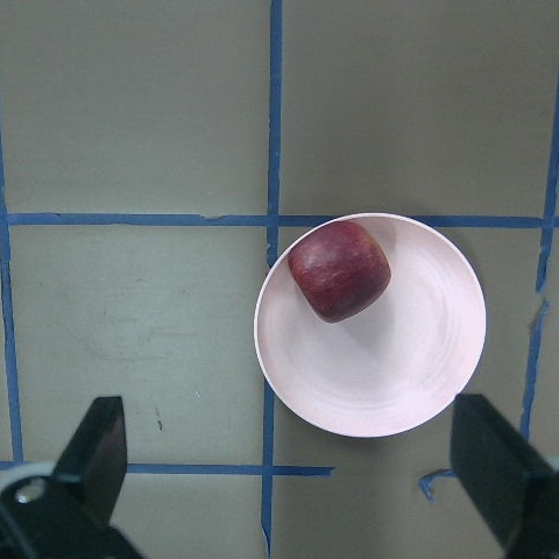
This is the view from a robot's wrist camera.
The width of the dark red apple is 69 millimetres.
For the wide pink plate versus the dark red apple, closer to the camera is the dark red apple.
